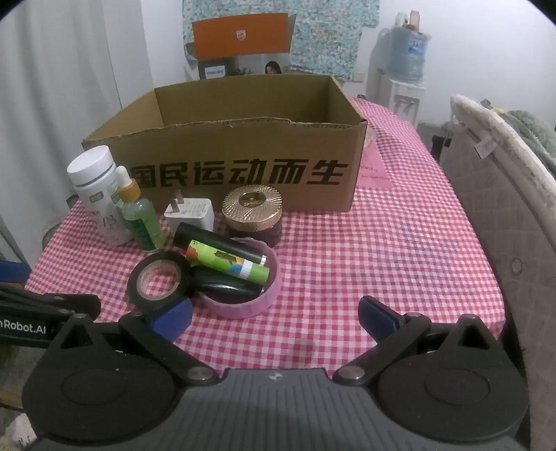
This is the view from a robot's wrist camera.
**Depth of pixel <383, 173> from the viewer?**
Around 35.0 cm.

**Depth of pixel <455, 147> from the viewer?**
Around 63.0 cm.

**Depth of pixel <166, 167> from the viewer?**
Around 25.2 cm.

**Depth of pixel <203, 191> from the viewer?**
Around 27.6 cm.

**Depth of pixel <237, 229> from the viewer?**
Around 23.6 cm.

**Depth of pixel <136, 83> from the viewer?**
Around 117.2 cm.

